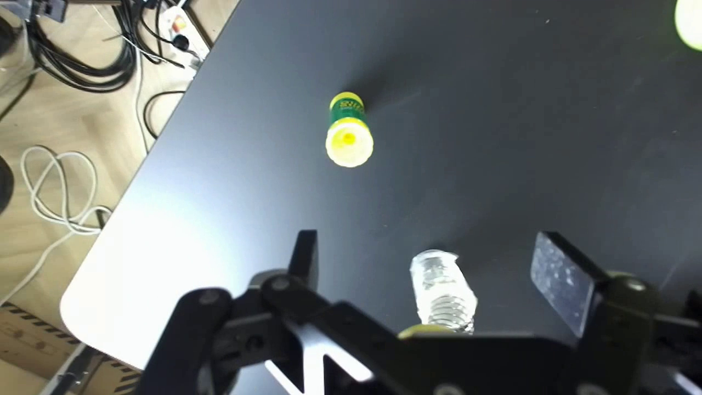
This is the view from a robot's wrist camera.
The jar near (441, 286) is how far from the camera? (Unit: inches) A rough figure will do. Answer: Roughly 15 inches.
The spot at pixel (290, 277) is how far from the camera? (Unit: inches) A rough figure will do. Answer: Roughly 5 inches.
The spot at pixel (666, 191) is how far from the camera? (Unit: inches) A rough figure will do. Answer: Roughly 17 inches.
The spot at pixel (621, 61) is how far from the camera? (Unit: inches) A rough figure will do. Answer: Roughly 14 inches.
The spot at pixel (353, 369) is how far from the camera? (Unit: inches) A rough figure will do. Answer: Roughly 3 inches.
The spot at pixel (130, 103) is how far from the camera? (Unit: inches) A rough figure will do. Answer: Roughly 44 inches.
